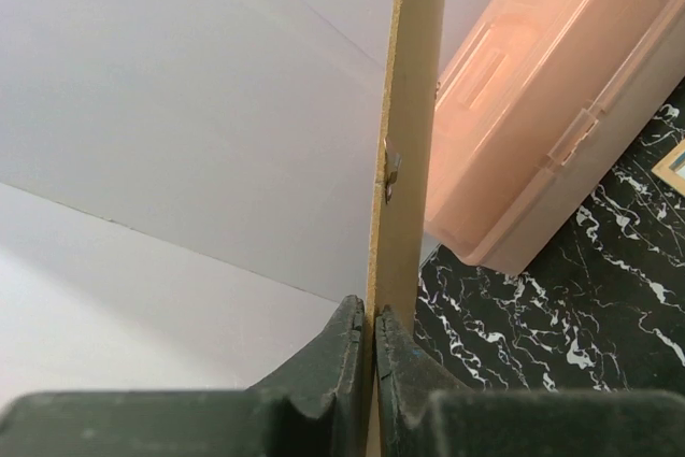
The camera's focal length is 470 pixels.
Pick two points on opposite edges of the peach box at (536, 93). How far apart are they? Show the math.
Physical span ≈ 26.6 cm
Opposite edges: (468, 37), (616, 158)
Span in pixels = √((616 − 468)² + (158 − 37)²) = 191 px
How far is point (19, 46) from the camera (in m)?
0.56
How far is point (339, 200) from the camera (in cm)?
80.5
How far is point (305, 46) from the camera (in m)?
0.66
